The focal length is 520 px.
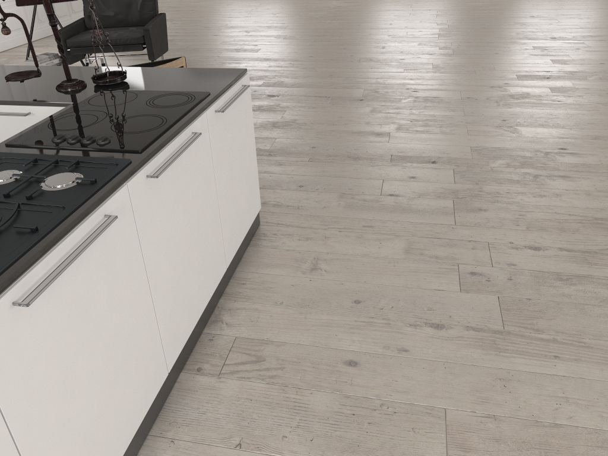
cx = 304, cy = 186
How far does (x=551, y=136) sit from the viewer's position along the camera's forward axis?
3.91 meters

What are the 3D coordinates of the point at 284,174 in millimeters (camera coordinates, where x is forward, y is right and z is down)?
(3528, -130, -79)

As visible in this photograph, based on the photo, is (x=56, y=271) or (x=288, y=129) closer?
(x=56, y=271)

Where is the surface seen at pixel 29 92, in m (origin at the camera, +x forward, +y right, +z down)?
(2.35, -1.23, -0.42)

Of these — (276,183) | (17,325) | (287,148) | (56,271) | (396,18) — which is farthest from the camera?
(396,18)

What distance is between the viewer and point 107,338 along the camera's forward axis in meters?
1.48

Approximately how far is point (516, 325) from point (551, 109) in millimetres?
2842

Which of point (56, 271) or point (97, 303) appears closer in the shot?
point (56, 271)

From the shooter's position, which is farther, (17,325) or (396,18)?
(396,18)

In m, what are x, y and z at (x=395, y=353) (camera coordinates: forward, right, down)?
(2.06, 0.36, 0.66)

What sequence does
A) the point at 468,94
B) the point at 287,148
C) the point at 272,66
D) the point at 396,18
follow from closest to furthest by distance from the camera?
1. the point at 287,148
2. the point at 468,94
3. the point at 272,66
4. the point at 396,18

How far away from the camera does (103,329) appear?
1.45 m

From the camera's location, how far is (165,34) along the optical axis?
613cm

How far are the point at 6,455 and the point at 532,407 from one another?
1.59 meters

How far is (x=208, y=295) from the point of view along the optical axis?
2211mm

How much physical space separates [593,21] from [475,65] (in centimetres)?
313

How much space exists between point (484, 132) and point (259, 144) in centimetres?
173

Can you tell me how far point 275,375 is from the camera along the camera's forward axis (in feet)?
6.50

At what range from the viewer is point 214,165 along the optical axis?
2193 millimetres

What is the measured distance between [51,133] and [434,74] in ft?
14.5

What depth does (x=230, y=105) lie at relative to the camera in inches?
87.9

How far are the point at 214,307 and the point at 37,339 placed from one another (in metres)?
1.18

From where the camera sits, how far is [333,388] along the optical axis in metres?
1.92
